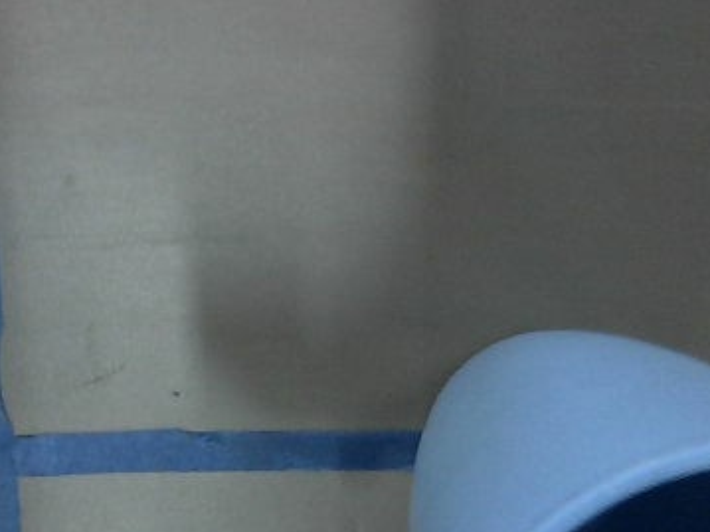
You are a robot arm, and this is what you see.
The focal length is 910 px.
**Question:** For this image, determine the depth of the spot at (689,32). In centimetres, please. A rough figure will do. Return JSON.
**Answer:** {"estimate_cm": 20}

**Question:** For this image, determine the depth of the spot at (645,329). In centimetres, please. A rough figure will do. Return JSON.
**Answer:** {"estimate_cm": 21}

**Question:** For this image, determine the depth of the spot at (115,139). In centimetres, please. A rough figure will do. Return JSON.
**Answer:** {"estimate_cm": 20}

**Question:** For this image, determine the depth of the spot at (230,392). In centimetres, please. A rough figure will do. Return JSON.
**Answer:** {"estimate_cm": 21}

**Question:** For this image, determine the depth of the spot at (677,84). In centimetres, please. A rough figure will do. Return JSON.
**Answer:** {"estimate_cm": 20}

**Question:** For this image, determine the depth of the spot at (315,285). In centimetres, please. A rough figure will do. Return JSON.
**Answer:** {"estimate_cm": 21}

